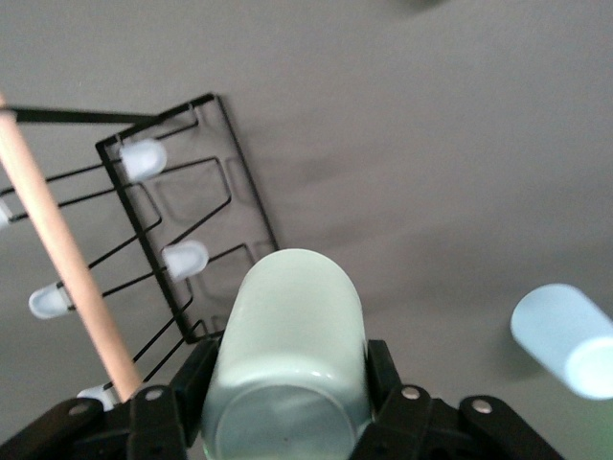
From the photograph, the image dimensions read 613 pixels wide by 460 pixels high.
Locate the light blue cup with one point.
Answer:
(565,337)

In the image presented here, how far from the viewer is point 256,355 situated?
11.9cm

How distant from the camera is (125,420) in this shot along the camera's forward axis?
107 millimetres

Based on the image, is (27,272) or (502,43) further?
(27,272)

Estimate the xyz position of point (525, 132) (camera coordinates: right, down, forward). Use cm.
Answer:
(19.3, -8.8, 32.8)

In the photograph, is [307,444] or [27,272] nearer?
[307,444]

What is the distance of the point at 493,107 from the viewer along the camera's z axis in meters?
0.325

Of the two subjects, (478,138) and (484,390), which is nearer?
(478,138)

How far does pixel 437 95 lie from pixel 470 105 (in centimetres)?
3.1

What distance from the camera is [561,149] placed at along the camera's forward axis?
330mm

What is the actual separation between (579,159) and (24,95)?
1.718 ft

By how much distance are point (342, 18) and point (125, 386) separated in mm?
321

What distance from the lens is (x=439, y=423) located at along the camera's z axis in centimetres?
10.5

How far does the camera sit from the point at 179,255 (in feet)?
0.711

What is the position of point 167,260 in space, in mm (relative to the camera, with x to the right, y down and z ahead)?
(-83, 17, 217)

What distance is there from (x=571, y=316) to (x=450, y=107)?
0.209 meters

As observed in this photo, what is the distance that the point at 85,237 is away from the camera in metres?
0.386

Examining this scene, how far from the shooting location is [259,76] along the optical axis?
33.4 cm

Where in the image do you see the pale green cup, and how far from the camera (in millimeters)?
(287, 356), 117 millimeters
